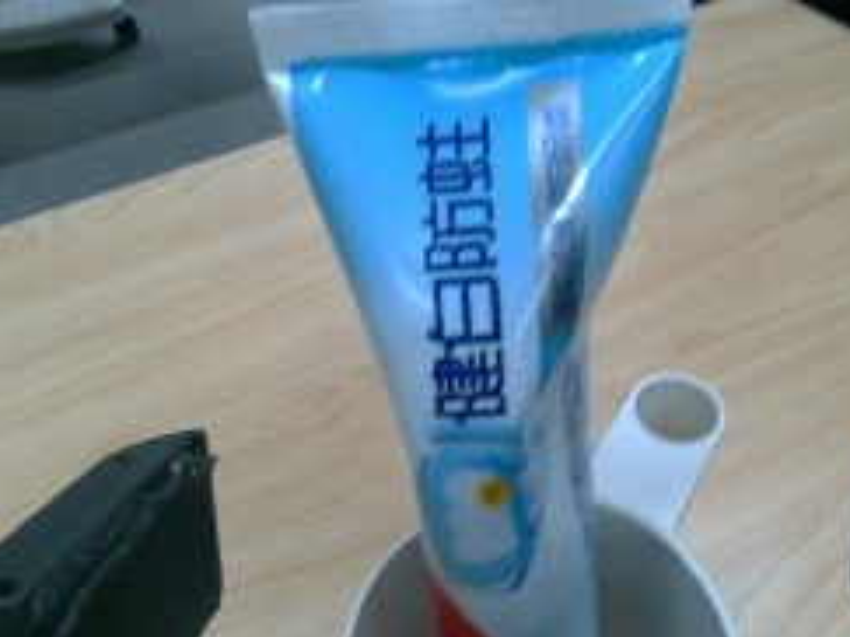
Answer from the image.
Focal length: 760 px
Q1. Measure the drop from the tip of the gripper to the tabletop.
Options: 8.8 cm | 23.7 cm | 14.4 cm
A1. 14.4 cm

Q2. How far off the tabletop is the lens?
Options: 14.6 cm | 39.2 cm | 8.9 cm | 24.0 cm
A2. 24.0 cm

